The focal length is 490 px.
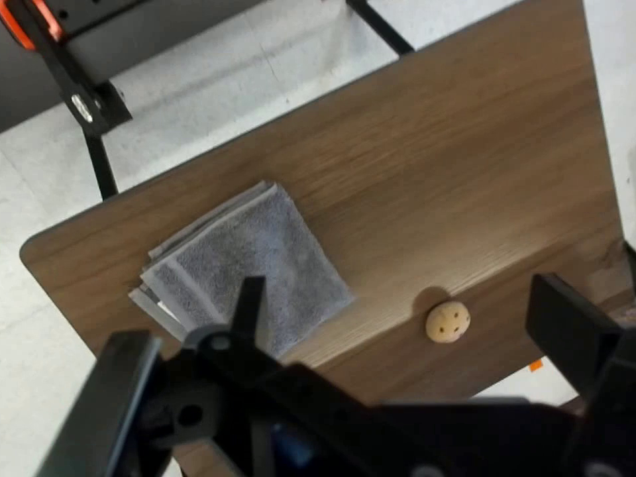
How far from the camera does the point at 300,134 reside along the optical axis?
0.487 meters

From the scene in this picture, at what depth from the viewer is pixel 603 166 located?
589mm

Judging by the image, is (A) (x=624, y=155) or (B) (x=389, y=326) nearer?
(B) (x=389, y=326)

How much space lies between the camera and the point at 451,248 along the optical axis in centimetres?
57.5

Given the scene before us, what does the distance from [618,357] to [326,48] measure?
46.15 inches

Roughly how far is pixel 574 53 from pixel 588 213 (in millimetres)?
196

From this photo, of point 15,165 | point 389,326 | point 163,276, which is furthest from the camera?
point 15,165

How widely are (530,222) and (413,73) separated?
0.784 feet

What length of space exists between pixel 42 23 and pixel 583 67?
0.535 m

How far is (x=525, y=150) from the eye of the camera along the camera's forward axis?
1.822 ft

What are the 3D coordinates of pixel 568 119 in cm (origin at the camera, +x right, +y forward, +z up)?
(28.7, 55.6, 13.6)

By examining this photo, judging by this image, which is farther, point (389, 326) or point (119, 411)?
point (389, 326)

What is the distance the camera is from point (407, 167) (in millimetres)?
526

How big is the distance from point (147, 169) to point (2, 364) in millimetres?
616

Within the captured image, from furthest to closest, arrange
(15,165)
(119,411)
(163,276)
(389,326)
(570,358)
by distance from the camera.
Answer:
(15,165) → (389,326) → (163,276) → (570,358) → (119,411)

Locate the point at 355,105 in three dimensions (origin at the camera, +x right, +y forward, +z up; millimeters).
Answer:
(38, 491, 134)

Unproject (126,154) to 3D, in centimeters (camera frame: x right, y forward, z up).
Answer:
(-44.7, 114.1, 19.7)

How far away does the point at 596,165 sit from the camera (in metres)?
0.586

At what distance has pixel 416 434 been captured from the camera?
8.1cm

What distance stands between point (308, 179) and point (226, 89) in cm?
73.5

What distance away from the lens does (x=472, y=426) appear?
9.2 cm

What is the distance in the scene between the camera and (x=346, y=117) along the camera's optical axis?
0.493m

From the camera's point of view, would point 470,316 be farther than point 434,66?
Yes
